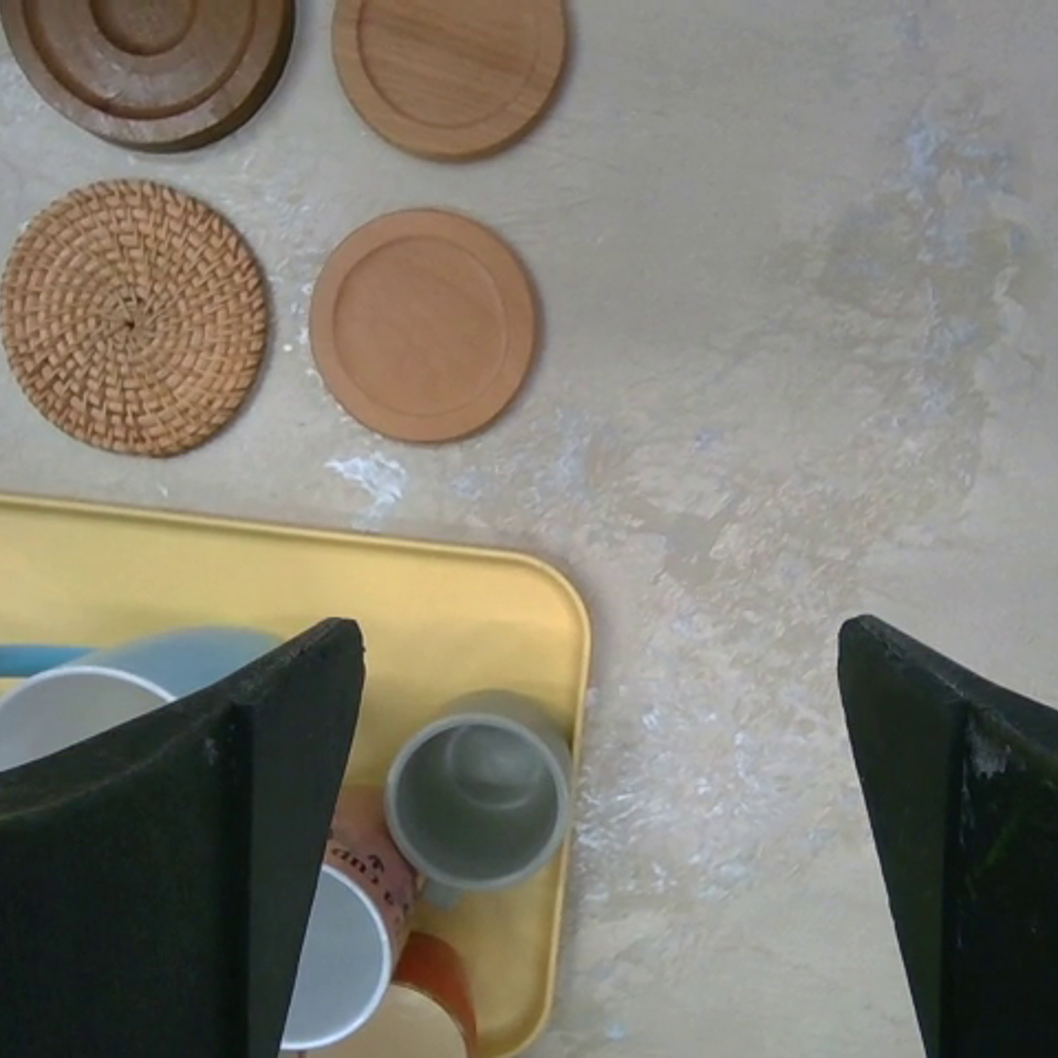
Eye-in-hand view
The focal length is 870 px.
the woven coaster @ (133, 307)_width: 0.108 m.
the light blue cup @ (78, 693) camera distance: 0.264 m.
